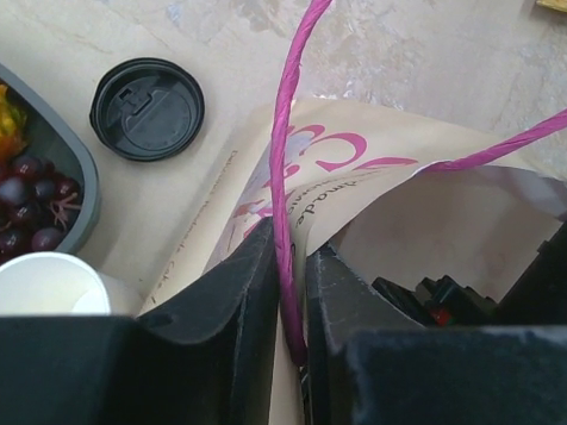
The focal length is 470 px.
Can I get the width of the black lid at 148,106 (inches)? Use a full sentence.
The real width of the black lid at 148,106 is roughly 3.7 inches.
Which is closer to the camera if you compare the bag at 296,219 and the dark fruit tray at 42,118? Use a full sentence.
Between the bag at 296,219 and the dark fruit tray at 42,118, the lens is nearest to the bag.
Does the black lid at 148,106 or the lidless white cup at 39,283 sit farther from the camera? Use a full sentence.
From the camera's viewpoint, the farther of the black lid at 148,106 and the lidless white cup at 39,283 is the black lid.
